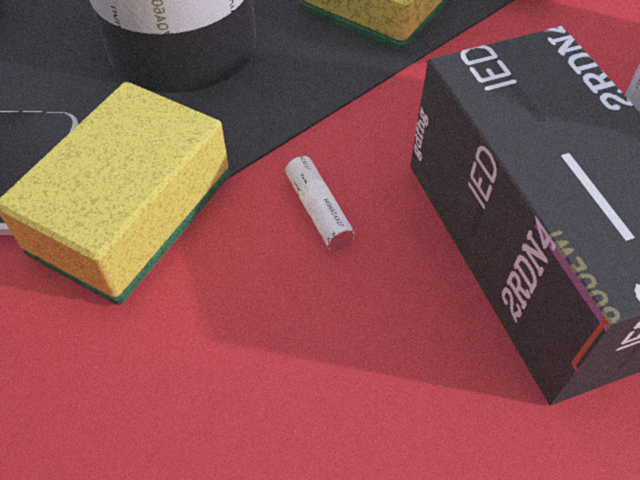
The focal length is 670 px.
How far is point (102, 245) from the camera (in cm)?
26.6
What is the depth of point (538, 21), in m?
0.413
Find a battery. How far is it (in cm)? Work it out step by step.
Location: (319, 203)
Edge pixels: (307, 209), (331, 195)
Span in pixels = √((331 − 307)² + (209 − 195)²) = 28 px
Physical span ≈ 1.3 cm
Depth = focal length × physical span ÷ span in pixels = 670 × 1.3 ÷ 28 = 31.1 cm
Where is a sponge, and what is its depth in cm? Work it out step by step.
Location: (118, 191)
Edge pixels: (48, 267), (183, 106)
Span in pixels = √((183 − 48)² + (267 − 106)²) = 210 px
Physical span ≈ 9.5 cm
Depth = focal length × physical span ÷ span in pixels = 670 × 9.5 ÷ 210 = 30.3 cm
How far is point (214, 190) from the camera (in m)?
0.328
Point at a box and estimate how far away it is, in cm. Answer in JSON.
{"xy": [541, 200], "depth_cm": 24.2}
